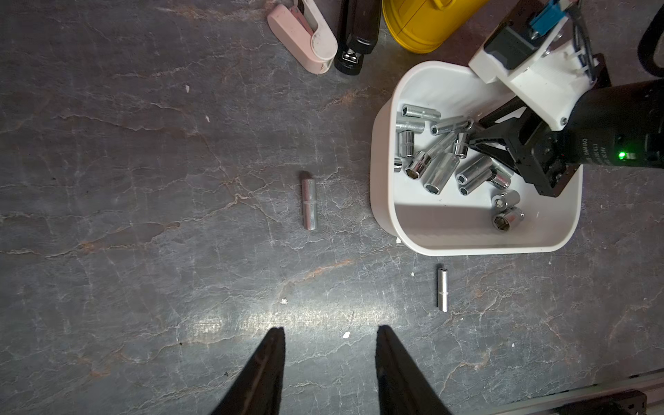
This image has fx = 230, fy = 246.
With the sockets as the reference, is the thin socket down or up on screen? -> Down.
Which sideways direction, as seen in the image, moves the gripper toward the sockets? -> Right.
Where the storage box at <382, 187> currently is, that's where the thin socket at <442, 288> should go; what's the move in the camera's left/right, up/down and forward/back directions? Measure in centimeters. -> 9.0 cm left, 11.0 cm up and 7.0 cm back.
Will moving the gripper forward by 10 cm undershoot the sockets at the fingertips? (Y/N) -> Y.
